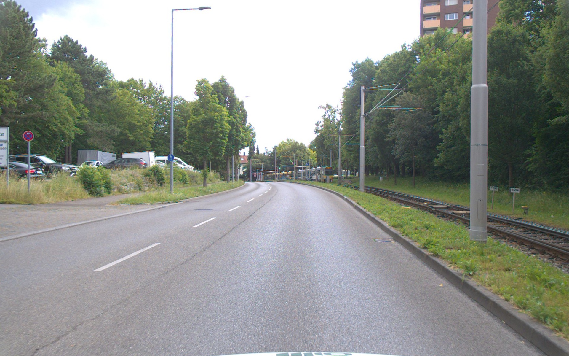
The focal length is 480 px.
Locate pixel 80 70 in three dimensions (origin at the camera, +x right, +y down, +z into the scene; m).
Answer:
(-26.02, -12.47, 59.77)

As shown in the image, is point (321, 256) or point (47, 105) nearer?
point (321, 256)

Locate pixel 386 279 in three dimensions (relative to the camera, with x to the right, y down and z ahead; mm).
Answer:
(1428, 1459, 7027)

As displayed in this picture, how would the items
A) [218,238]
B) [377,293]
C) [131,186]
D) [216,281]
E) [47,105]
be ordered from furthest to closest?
[47,105] > [131,186] > [218,238] > [216,281] > [377,293]

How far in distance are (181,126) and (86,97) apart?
20018 mm

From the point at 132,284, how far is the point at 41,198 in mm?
16861

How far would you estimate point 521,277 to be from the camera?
19.4 ft

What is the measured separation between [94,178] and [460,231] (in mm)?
20942

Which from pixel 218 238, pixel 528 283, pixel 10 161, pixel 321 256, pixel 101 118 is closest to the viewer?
pixel 528 283

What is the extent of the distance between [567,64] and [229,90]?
3687 cm

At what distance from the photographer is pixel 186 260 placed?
839 centimetres

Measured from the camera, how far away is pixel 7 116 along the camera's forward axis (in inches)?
1679

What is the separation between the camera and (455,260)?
25.0ft

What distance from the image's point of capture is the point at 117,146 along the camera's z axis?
226 feet

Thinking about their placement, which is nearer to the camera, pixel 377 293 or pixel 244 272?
pixel 377 293

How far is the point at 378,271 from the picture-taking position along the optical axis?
7566mm

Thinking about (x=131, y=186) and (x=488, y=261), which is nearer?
(x=488, y=261)

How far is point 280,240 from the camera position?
10.9m

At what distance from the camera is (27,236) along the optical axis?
1128cm

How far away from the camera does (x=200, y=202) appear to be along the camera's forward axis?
84.4 feet

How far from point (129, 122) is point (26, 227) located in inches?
2301

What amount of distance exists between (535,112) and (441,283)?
944 inches

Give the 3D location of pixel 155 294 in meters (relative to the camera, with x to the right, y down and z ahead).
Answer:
(-1.70, 1.45, 6.09)
